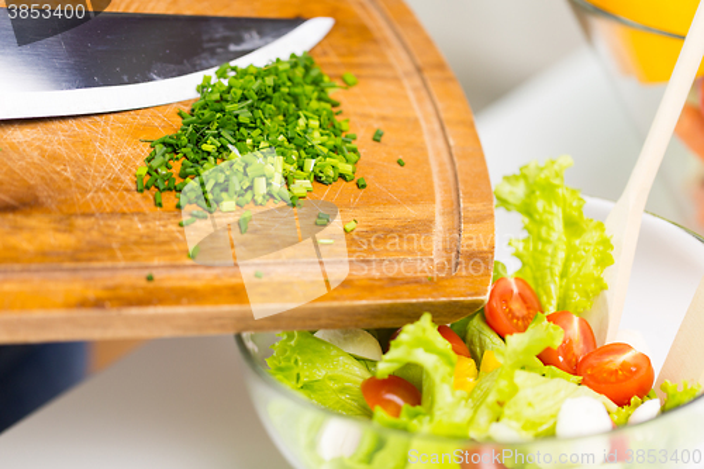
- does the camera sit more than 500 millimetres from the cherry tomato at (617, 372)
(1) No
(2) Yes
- (1) No
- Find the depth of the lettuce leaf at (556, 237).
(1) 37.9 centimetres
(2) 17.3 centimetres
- (1) 37.9 centimetres
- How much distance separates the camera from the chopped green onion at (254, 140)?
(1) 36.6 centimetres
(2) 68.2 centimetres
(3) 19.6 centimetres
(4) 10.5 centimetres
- (1) 36.6 centimetres
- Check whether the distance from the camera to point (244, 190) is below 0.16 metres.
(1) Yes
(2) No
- (2) No
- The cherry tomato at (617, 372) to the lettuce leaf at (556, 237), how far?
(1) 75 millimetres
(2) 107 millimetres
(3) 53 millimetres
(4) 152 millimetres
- (1) 75 millimetres
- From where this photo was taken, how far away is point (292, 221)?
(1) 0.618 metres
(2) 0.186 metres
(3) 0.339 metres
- (3) 0.339 metres
